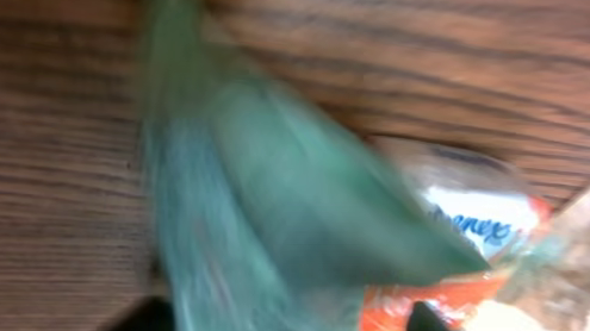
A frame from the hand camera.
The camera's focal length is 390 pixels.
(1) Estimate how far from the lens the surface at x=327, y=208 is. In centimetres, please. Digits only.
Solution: 9.7
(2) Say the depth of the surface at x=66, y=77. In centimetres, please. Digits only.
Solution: 9.4
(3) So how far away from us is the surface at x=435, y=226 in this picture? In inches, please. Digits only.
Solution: 3.9
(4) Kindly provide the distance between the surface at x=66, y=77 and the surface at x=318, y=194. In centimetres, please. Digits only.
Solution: 6.8
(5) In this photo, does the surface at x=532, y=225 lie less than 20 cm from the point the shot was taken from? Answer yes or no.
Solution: yes
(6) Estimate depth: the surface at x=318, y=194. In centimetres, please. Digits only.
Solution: 9.7
